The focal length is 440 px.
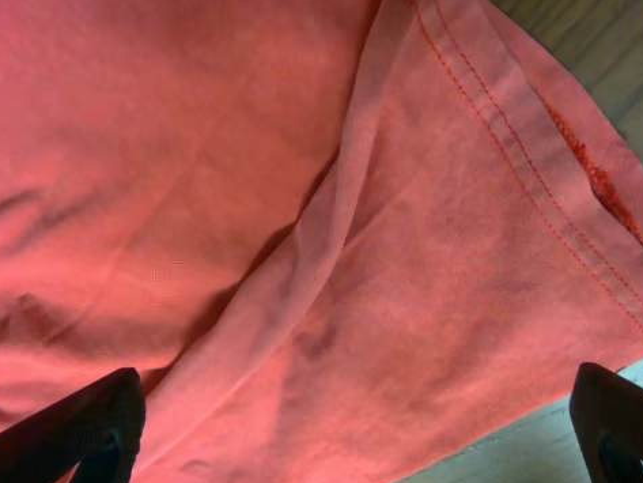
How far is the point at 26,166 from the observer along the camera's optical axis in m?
0.197

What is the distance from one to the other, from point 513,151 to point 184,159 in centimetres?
12.5

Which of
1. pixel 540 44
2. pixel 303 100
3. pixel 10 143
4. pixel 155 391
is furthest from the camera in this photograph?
pixel 155 391

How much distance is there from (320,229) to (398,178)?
0.036 m

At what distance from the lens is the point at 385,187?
0.160 meters

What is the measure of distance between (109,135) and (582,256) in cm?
18.6

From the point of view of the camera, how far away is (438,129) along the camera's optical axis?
0.494ft

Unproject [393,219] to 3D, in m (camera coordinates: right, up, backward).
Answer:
(0.027, 0.008, -0.164)

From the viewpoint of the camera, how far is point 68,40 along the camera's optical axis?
17.0 centimetres

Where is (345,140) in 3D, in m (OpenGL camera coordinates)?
(0.009, 0.035, -0.153)

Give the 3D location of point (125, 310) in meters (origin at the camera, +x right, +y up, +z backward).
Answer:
(-0.094, -0.033, -0.219)

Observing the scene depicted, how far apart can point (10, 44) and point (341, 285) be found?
157 millimetres

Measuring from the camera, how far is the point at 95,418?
82mm

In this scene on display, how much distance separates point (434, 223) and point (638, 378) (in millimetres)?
116

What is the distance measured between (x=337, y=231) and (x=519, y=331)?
8.2 cm

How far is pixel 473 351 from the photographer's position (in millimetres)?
179

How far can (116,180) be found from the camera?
190 mm

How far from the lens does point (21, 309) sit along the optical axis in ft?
0.764

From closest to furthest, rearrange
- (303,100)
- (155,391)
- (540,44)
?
1. (540,44)
2. (303,100)
3. (155,391)

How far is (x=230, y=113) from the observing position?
168 millimetres

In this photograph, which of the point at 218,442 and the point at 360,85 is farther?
the point at 218,442

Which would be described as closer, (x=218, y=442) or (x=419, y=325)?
(x=419, y=325)
